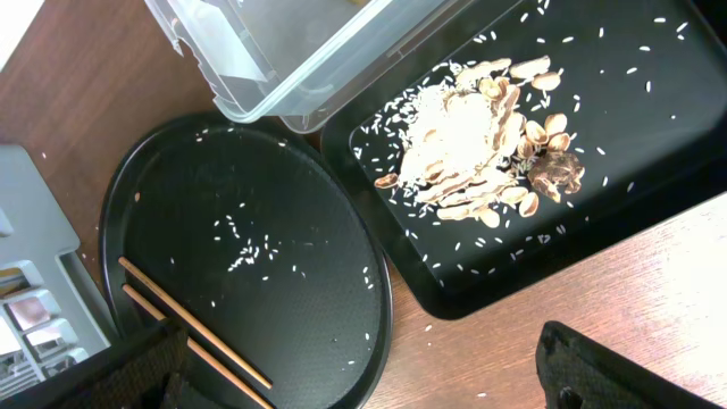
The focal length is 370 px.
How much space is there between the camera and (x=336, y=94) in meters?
0.32

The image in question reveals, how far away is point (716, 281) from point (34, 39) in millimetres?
723

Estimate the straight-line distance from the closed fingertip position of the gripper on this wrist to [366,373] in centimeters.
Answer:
29.6

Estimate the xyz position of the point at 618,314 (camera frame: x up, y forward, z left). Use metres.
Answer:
(-0.085, 0.282, -0.199)

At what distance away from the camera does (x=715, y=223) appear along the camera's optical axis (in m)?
0.25

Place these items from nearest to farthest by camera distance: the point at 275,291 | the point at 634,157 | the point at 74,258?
the point at 634,157, the point at 275,291, the point at 74,258

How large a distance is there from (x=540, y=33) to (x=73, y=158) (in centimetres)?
53.2

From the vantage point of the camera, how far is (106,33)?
1.342 feet

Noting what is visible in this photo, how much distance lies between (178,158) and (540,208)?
1.169ft

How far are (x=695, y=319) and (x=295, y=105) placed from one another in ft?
1.09

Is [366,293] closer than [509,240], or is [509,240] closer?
[509,240]

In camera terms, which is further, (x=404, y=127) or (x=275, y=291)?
(x=275, y=291)

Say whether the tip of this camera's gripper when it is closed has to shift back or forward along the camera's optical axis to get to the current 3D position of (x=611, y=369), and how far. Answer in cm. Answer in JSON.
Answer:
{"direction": "back", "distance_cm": 2.7}

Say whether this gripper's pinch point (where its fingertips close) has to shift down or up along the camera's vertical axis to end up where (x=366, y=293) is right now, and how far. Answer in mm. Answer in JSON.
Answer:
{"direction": "down", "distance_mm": 50}

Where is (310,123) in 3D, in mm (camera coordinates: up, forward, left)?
(72, 329, 44)

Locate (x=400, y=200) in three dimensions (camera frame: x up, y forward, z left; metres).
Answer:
(0.003, 0.322, -0.035)

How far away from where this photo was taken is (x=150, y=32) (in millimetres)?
388

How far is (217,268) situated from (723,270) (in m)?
0.44

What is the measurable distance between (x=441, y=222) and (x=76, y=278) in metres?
0.45

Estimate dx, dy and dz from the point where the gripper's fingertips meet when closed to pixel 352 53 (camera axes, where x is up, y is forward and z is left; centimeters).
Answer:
(13.6, 15.5, 0.5)

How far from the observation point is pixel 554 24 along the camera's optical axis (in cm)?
26.4

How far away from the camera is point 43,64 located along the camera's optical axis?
45.0 cm

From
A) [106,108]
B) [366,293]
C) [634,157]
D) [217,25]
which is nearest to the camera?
[634,157]

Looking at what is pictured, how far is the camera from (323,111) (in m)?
0.32

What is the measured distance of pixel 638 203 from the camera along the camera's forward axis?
261 mm

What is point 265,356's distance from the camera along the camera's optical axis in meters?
0.40

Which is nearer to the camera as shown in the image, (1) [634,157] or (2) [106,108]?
(1) [634,157]
